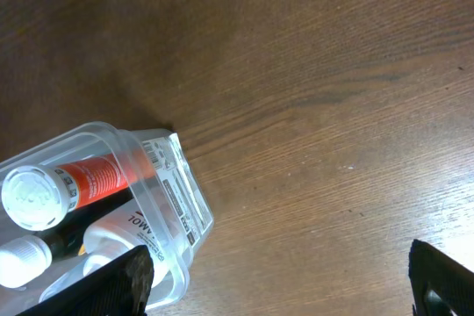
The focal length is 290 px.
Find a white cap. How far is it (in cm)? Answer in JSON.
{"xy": [21, 259], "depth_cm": 18.6}
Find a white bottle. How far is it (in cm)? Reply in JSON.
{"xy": [120, 232], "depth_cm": 19.4}
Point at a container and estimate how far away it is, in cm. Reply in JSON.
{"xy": [169, 200], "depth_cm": 21.2}
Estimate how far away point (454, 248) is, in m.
0.26
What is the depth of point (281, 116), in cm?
25.9
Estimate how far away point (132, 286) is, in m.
0.08
